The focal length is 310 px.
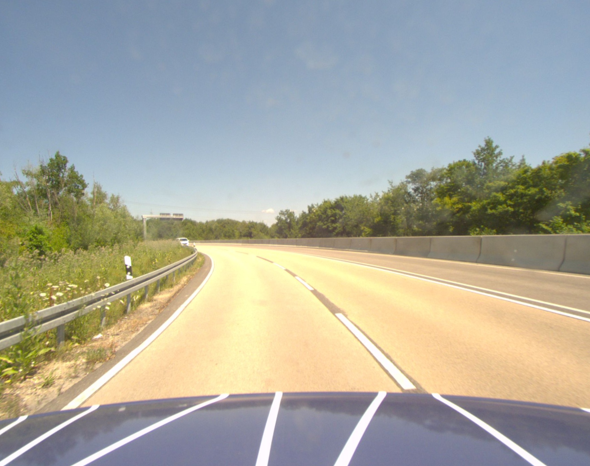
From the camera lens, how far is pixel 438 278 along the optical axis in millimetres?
10361

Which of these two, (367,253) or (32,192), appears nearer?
(367,253)

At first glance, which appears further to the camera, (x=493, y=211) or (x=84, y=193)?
(x=84, y=193)

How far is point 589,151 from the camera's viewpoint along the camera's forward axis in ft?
59.8

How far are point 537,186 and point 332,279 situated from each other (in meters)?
17.9

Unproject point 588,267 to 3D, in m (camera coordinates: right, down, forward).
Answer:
(8.55, 1.03, 9.40)

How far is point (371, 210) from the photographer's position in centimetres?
4162

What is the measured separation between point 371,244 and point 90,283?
19245mm

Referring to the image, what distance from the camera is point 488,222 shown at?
22418 millimetres

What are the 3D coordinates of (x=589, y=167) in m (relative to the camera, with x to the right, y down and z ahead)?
(16.23, -3.60, 17.88)

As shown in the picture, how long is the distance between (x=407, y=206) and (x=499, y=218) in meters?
20.8

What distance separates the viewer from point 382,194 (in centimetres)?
4820

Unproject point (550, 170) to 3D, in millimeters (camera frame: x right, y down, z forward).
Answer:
(15994, -3891, 20193)

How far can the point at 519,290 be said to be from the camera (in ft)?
26.3

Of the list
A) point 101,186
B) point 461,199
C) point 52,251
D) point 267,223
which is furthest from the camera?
point 267,223

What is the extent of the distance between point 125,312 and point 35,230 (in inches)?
657

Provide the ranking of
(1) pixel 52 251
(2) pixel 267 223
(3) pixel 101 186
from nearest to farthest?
1. (1) pixel 52 251
2. (3) pixel 101 186
3. (2) pixel 267 223

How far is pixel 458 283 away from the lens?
30.9 ft

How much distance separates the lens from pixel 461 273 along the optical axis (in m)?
11.3

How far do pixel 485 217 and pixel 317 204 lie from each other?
33111 millimetres

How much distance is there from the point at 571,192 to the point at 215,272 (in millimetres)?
20837

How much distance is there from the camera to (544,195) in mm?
19795
